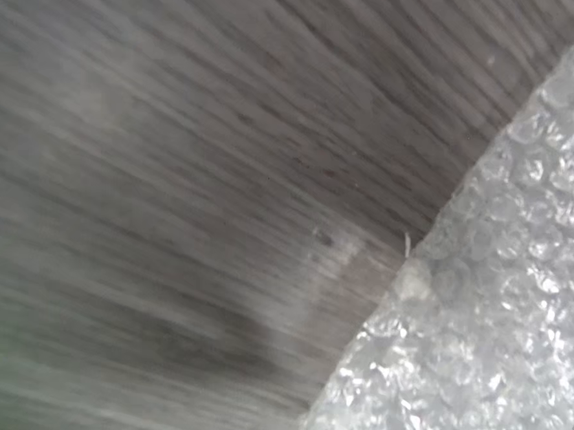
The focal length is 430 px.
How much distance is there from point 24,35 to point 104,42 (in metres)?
0.01

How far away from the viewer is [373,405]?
0.12 m

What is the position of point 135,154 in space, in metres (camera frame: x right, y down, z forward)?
(-0.025, -0.010, 0.085)

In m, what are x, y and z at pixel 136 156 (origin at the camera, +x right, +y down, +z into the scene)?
(-0.025, -0.009, 0.085)

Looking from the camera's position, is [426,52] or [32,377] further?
[32,377]

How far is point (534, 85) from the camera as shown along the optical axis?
83mm

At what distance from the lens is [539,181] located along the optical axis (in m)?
0.09

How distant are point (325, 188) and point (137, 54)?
3.8 cm

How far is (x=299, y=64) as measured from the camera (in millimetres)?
80

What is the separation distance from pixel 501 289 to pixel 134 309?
0.09 m

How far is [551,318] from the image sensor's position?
0.11 metres

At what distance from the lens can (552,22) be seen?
3.06 inches

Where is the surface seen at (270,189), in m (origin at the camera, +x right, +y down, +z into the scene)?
(-0.002, -0.005, 0.089)

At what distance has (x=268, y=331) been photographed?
103 millimetres

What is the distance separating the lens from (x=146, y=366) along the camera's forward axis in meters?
0.10

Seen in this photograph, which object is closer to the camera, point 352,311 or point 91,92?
point 91,92

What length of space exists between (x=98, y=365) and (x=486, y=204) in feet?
0.29

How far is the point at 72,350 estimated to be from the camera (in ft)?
0.33

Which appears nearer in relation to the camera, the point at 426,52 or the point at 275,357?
the point at 426,52

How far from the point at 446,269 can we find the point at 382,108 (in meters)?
0.04
